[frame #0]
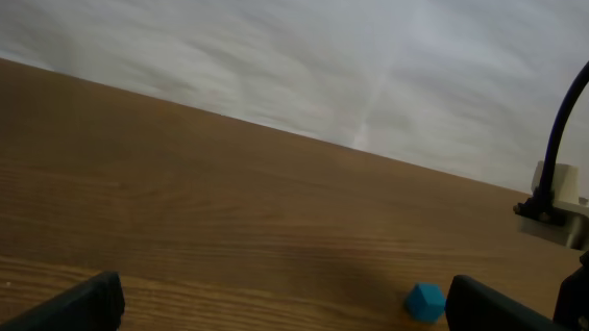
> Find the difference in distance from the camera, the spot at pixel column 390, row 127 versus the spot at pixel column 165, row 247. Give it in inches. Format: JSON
{"answer_in": 14.0}
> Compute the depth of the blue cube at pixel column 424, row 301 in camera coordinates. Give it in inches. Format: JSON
{"answer_in": 13.4}
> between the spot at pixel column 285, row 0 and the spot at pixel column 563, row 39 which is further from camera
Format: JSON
{"answer": "spot at pixel column 563, row 39"}
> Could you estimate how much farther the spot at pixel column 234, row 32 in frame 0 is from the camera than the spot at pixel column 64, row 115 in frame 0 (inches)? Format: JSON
{"answer_in": 4.1}
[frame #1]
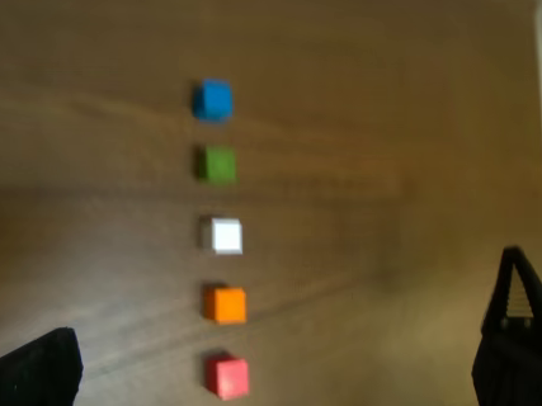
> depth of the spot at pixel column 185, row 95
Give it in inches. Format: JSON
{"answer_in": 15.0}
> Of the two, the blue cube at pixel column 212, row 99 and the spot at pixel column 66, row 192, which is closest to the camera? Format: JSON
{"answer": "spot at pixel column 66, row 192"}
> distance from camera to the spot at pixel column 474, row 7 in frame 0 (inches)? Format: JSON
{"answer_in": 22.5}
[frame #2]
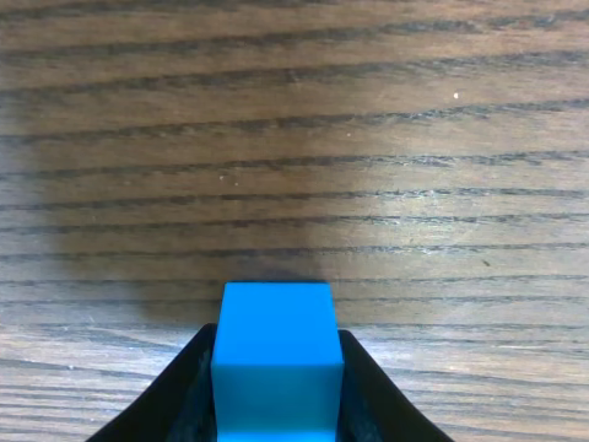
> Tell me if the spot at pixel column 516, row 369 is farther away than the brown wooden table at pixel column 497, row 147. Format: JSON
{"answer": true}
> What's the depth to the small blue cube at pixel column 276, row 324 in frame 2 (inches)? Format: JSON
{"answer_in": 3.3}
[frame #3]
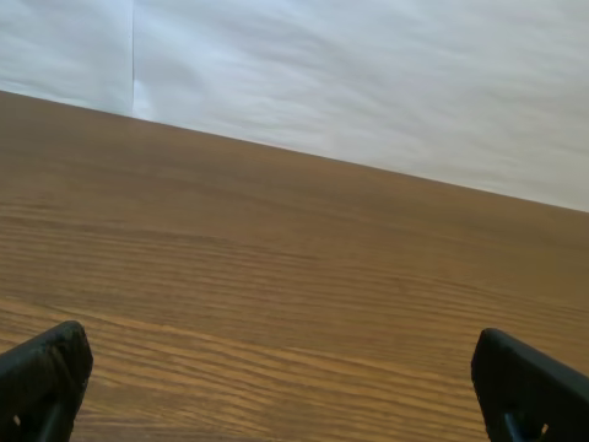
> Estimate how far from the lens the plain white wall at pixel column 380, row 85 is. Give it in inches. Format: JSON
{"answer_in": 22.6}
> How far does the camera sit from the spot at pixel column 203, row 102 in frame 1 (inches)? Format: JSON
{"answer_in": 14.3}
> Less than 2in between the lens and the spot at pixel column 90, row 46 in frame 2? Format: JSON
{"answer": false}
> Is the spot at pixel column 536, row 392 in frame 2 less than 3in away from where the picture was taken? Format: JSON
{"answer": false}
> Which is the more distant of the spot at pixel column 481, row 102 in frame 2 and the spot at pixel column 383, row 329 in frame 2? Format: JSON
{"answer": "spot at pixel column 383, row 329 in frame 2"}
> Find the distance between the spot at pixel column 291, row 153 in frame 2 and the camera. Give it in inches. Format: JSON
{"answer_in": 3.4}
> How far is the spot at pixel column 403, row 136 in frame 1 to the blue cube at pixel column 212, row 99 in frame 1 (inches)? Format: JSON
{"answer_in": 11.6}
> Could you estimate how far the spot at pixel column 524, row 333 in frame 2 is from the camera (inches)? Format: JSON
{"answer_in": 4.4}
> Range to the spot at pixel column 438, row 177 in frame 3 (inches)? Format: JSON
{"answer_in": 25.7}
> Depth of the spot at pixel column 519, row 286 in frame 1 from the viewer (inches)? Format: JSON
{"answer_in": 13.3}
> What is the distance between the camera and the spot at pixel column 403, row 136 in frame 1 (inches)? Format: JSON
{"answer_in": 21.7}
